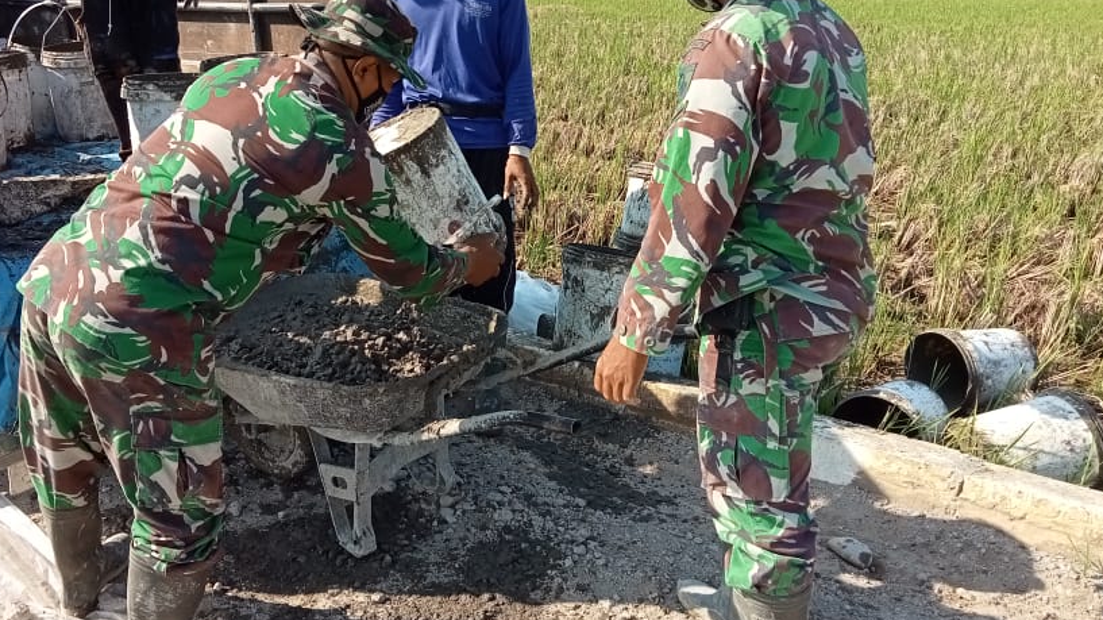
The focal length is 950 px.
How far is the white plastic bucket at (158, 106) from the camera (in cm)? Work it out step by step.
Edge pixels: (131, 141), (197, 76)
Physical span ≈ 35.6 cm
Span in the image = √((197 − 131)² + (141 − 76)²) = 93 px
Distance from the camera = focal length × physical span ÷ span in the image = 950 × 35.6 ÷ 93 = 363.7 cm
